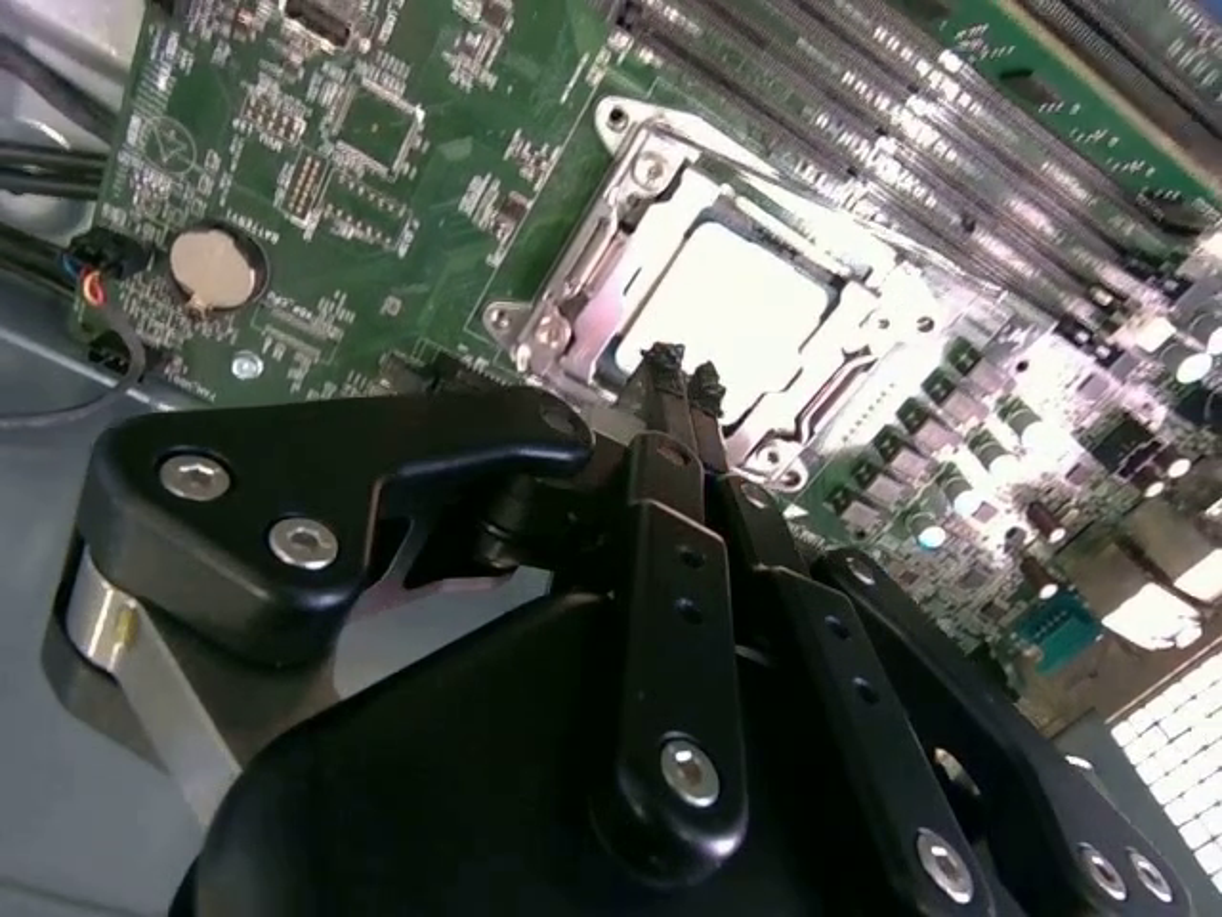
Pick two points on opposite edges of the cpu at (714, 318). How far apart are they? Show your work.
Actual size ≈ 4.2 cm
Edge pixels: (655, 288), (798, 362)
Size in pixels = √((798 − 655)² + (362 − 288)²) = 161 px
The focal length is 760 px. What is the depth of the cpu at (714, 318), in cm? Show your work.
Depth = focal length × actual size ÷ size in pixels = 760 × 4.2 ÷ 161 = 19.8 cm
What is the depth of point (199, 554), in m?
0.067
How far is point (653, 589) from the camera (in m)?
0.083
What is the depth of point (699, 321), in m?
0.186
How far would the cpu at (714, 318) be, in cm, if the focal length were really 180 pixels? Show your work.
Depth = focal length × actual size ÷ size in pixels = 180 × 4.2 ÷ 161 = 4.7 cm
